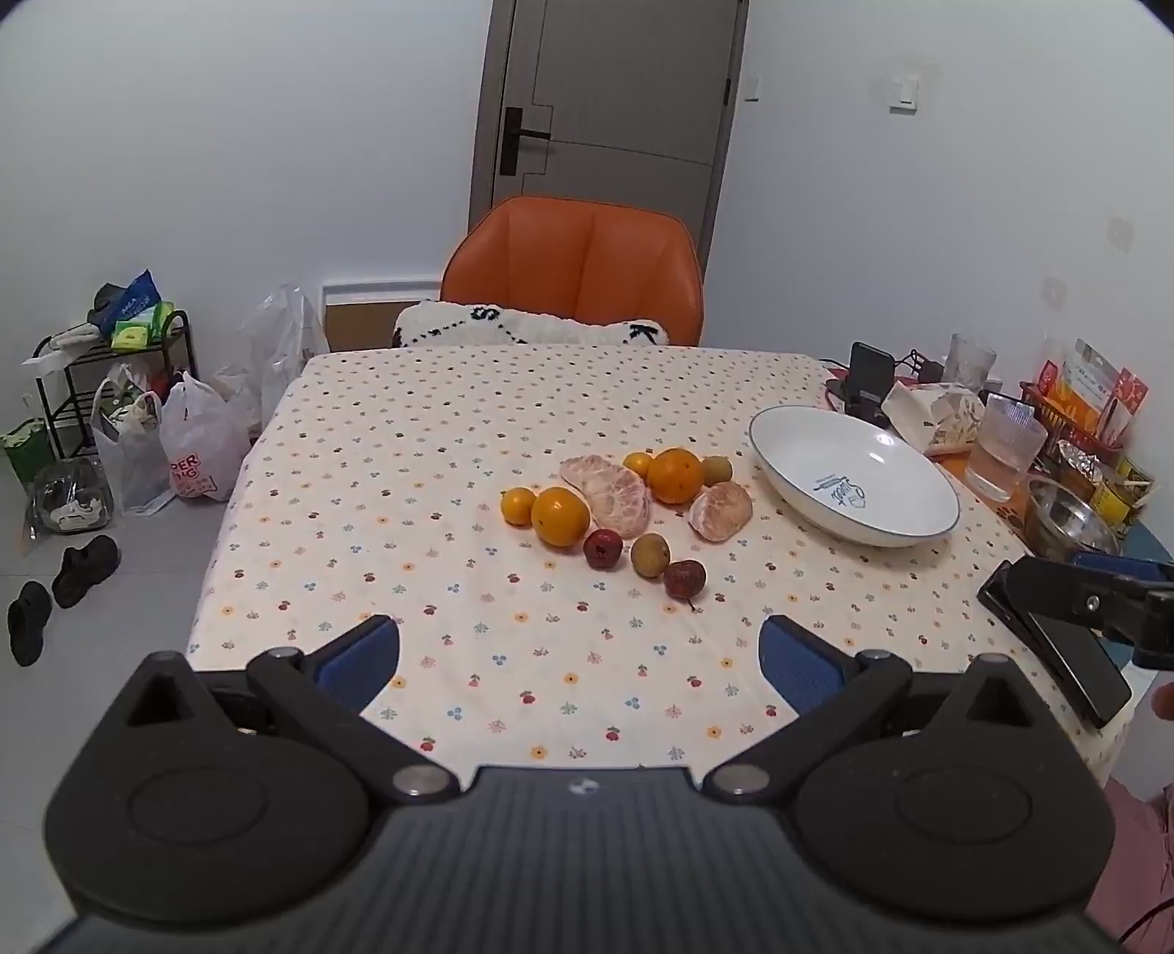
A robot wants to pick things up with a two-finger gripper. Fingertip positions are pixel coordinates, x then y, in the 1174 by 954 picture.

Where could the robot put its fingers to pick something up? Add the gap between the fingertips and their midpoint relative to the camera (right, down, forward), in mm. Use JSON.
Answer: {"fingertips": [[622, 593], [672, 542]], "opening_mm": 64, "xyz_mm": [42, 48, 345]}

